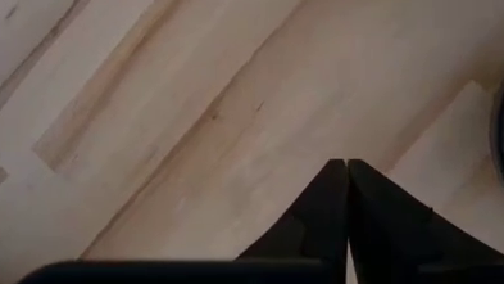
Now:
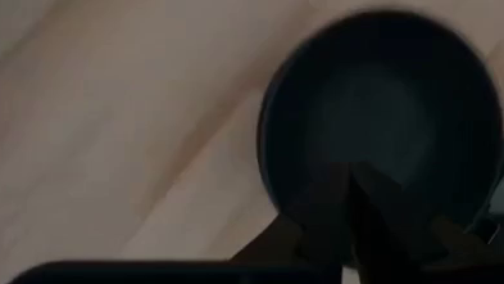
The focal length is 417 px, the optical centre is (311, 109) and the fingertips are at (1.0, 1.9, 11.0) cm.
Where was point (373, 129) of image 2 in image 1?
out of view
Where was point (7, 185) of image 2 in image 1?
[259, 151]
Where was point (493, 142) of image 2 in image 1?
out of view
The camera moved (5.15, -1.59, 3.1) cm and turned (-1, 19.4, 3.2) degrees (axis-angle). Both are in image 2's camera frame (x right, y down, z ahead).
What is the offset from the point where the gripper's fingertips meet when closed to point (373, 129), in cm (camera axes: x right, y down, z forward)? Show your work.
In image 1: out of view, so can't triangulate
Depth ≈ 29.7 cm
Right of the camera = (x - centre x) × depth / focal length = (373 - 311) × 29.7 / 417 = 4.4 cm
Down from the camera = (y - centre y) × depth / focal length = (129 - 109) × 29.7 / 417 = 1.4 cm
From the fingertips = (right, down, depth) - fingertips = (4.4, 1.4, 29.7) - (1.0, 1.9, 11.0) = (3.4, -0.5, 18.7) cm
Between the fingers? no
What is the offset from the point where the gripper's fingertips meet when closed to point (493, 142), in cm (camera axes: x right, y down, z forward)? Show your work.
In image 1: out of view, so can't triangulate
Depth ≈ 26.6 cm
Right of the camera = (x - centre x) × depth / focal length = (493 - 311) × 26.6 / 417 = 11.6 cm
Down from the camera = (y - centre y) × depth / focal length = (142 - 109) × 26.6 / 417 = 2.1 cm
From the fingertips = (right, down, depth) - fingertips = (11.6, 2.1, 26.6) - (1.0, 1.9, 11.0) = (10.6, 0.2, 15.6) cm
Between the fingers? no
